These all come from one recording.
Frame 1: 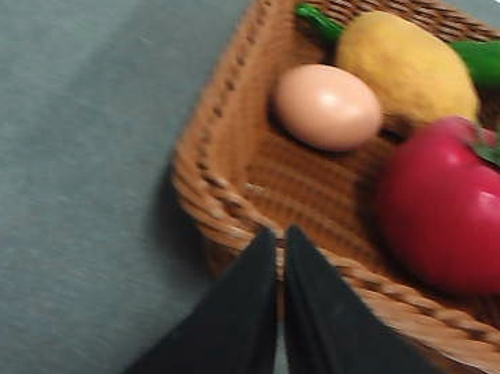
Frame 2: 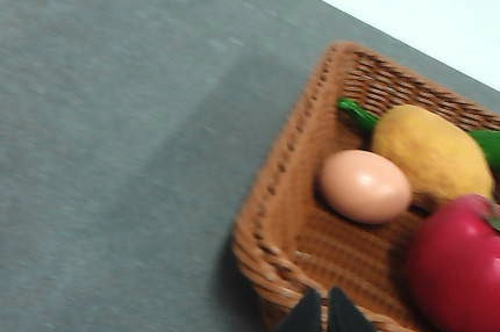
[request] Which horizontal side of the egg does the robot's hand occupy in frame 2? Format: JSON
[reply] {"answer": "left"}
